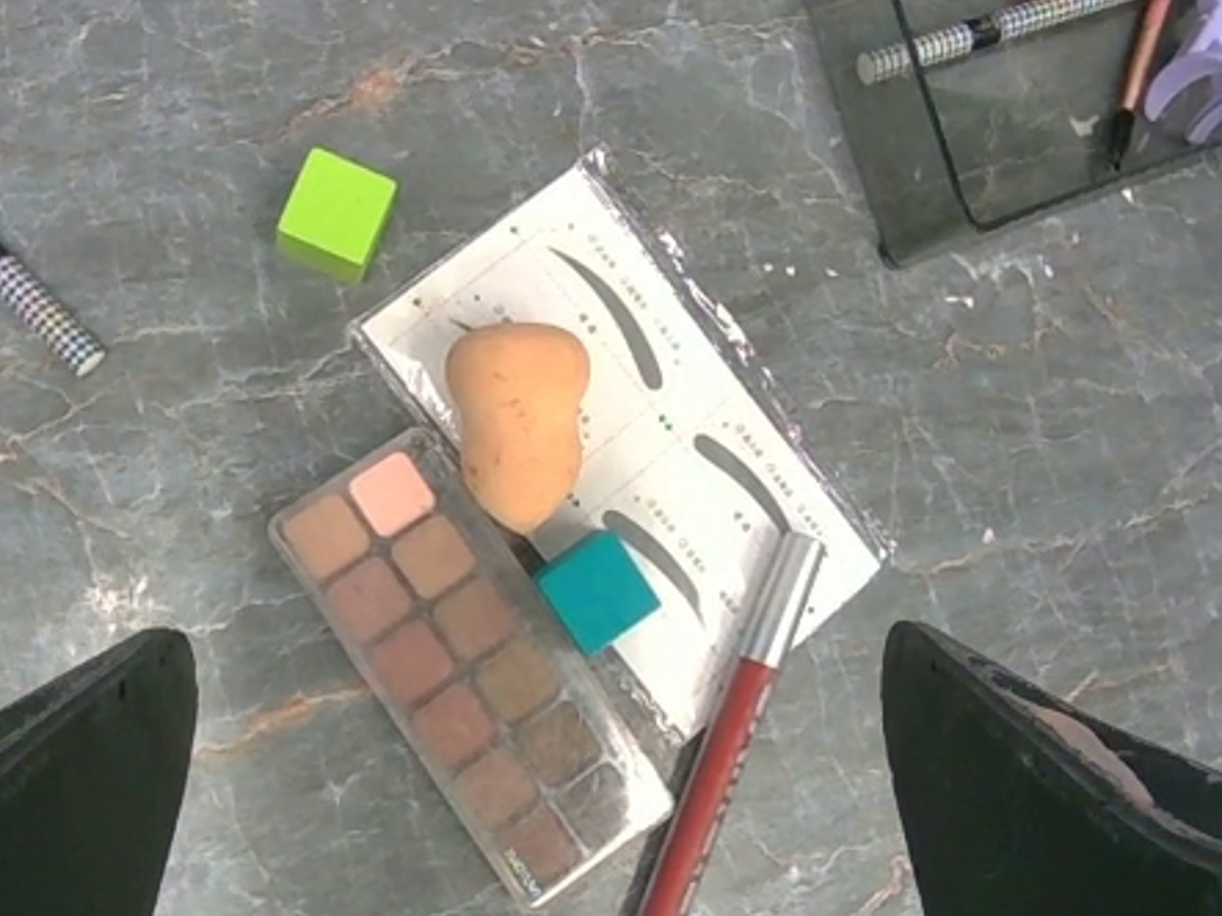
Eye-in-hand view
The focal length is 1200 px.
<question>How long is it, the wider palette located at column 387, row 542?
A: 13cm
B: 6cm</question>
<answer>A: 13cm</answer>
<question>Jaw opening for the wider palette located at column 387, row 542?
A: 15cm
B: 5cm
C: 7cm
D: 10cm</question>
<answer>B: 5cm</answer>
